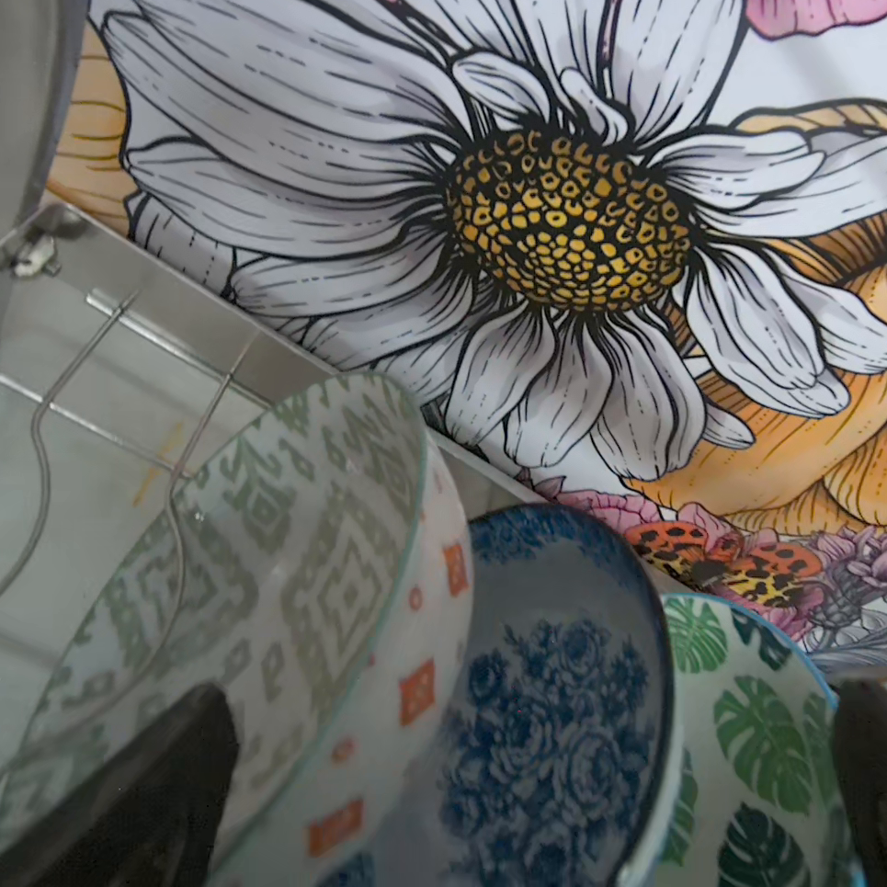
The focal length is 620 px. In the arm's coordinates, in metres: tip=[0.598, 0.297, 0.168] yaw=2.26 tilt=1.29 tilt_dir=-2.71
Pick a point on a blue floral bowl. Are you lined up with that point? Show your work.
Blue floral bowl: at (530, 801)
Spot straight below the gripper: (417, 759)
Error right in the image ≈ 0.078 m
Error up in the image ≈ 0.008 m (measured parallel to the ground, though from here the point appears below the landing spot)
Image right, in the arm's axes = (cos(yaw), sin(yaw)) = (cos(2.26), sin(2.26)) = (-0.636, 0.772)
Image up, in the arm's axes = (-sin(yaw), cos(yaw)) = (-0.772, -0.636)
Move = error right · image right + error up · image up = 0.078 · (-0.636, 0.772) + 0.008 · (-0.772, -0.636) = (-0.056, 0.055) m
Goal = tip + move = (0.598, 0.297) + (-0.056, 0.055) = (0.542, 0.352) m
Length of the move = √((-0.056)² + 0.055²) = 0.078 m
Lined up (within 0.02 m)? 0.078 ≥ 0.02, so no
